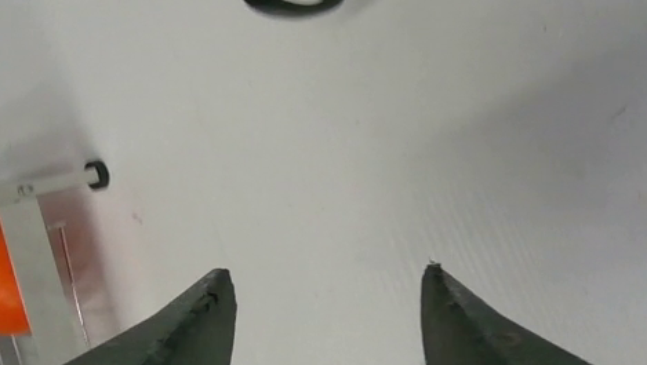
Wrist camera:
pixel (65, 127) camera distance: 0.481 m.
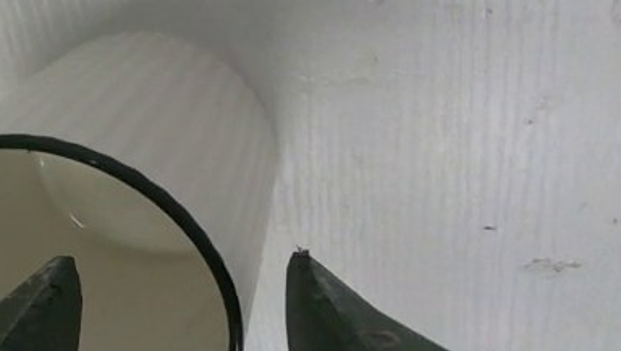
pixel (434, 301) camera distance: 0.252 m.
